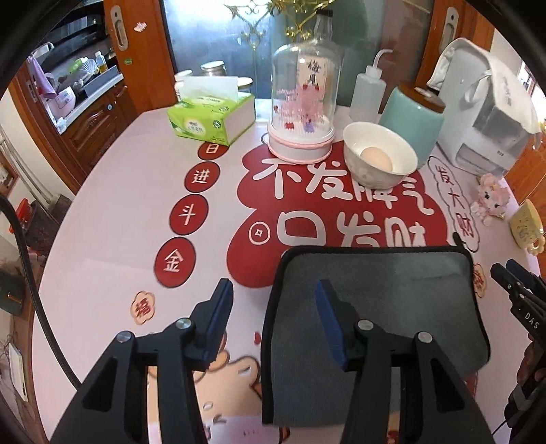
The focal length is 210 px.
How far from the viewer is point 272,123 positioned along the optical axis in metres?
0.29

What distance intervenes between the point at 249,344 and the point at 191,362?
0.436 feet

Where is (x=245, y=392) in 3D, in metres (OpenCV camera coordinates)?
(-0.025, 0.154, 0.157)

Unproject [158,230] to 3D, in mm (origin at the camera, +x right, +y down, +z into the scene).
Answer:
(-149, -2, 248)

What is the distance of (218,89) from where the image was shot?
28.0 centimetres

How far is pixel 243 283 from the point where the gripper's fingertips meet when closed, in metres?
0.09

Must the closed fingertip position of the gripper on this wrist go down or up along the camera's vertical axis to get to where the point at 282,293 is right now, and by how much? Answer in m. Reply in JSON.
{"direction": "down", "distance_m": 0.026}

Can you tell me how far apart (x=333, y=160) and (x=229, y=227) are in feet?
0.63

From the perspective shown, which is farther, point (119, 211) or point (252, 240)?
point (119, 211)

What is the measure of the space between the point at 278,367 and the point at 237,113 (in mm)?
350

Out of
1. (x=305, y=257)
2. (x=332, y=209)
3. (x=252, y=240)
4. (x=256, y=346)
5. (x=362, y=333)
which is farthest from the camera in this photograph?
(x=332, y=209)

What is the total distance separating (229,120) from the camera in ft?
0.95

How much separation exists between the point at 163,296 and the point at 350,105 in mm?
471

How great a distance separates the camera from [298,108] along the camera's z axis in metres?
0.26

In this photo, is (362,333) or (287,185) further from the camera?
(287,185)

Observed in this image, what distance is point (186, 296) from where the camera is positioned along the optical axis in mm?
206

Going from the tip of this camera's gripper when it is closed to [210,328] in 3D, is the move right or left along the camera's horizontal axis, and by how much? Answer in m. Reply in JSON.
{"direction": "left", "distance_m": 0.025}

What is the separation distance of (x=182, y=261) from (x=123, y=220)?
133 millimetres

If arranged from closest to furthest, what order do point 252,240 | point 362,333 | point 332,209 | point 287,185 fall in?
point 362,333 → point 252,240 → point 332,209 → point 287,185

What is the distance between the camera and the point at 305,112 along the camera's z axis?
263 mm

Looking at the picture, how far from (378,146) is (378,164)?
51 mm

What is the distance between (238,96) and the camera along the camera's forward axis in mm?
283

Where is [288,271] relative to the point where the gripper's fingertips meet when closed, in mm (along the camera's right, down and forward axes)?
(17, 5, 78)

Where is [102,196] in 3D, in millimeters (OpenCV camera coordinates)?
(-306, -62, 285)

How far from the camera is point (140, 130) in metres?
0.38

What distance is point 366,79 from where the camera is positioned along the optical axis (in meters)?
0.29

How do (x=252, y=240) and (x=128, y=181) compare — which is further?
(x=128, y=181)
